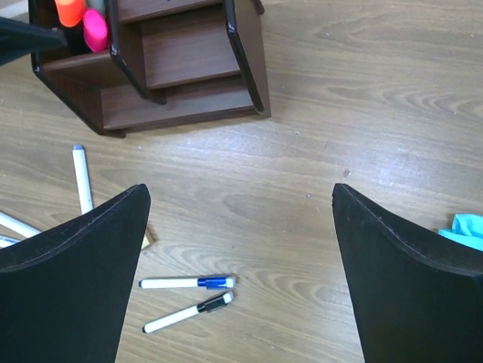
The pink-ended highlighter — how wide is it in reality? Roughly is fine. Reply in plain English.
About 18 millimeters across.
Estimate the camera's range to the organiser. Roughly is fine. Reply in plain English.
Maybe 330 millimeters.
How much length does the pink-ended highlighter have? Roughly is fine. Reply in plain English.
It measures roughly 34 millimeters.
